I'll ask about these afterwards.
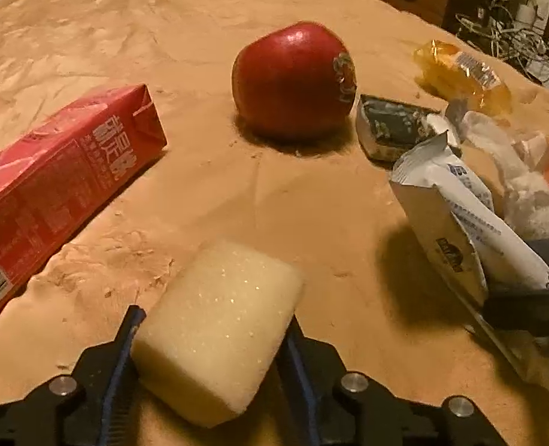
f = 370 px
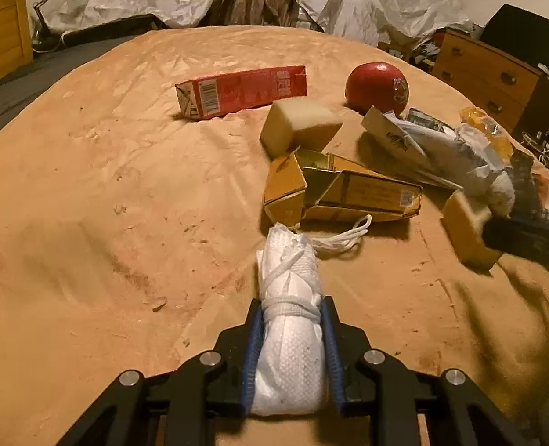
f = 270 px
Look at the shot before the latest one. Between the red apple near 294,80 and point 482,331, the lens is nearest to point 482,331.
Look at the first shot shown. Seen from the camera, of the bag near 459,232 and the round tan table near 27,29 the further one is the round tan table.
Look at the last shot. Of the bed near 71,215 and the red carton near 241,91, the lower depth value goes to the bed.
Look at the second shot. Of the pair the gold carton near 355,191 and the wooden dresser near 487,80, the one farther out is the wooden dresser.
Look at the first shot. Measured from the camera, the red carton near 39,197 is 12.4 cm away.
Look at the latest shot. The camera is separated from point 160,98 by 27.1 cm.
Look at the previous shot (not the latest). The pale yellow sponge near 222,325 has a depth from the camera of 8.6 cm.
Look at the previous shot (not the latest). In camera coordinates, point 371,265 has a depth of 15.8 cm.
